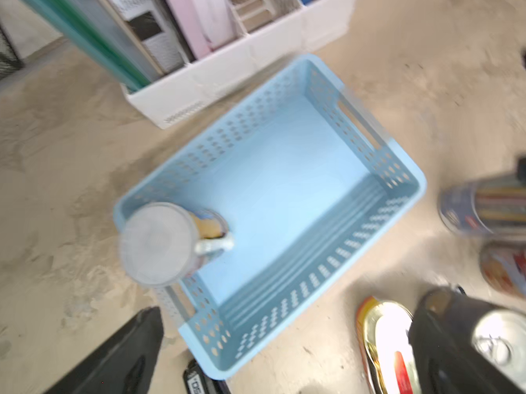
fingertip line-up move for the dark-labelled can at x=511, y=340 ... right: 0.197 meters, down: 0.141 meters
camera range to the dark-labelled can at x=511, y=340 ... 0.233 meters
